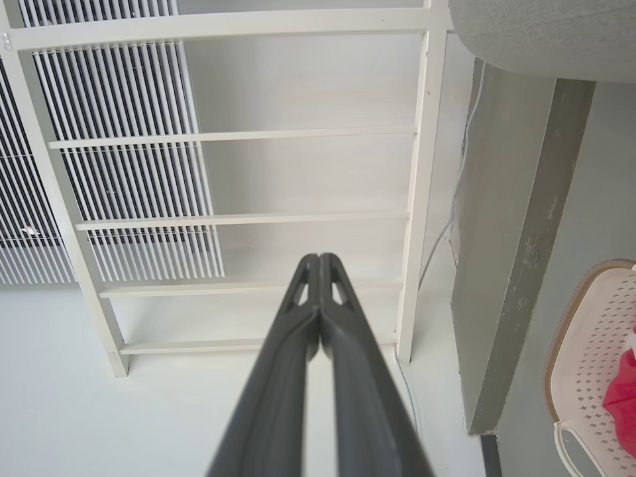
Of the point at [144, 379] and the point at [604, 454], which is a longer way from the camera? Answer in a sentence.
The point at [144, 379] is further.
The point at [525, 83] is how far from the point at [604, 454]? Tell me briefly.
About 61.6 centimetres apart.
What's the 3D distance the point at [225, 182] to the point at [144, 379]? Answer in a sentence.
It comes to 64.7 centimetres.
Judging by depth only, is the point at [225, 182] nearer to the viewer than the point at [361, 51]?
nope
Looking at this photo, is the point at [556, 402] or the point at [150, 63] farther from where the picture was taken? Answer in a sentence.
The farther one is the point at [150, 63].
